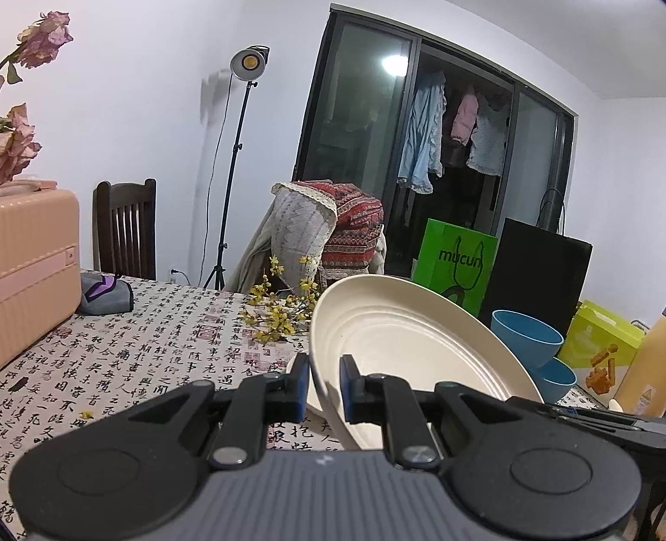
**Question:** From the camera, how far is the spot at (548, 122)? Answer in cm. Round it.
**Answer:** Around 231 cm.

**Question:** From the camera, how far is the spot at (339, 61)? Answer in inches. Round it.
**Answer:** Around 78 in.

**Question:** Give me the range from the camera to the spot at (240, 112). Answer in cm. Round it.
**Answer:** Around 170 cm.

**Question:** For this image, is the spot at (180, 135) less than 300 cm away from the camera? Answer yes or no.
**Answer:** Yes.

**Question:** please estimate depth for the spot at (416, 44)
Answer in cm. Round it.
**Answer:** Around 196 cm.

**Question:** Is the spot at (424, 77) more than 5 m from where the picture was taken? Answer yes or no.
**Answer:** No.

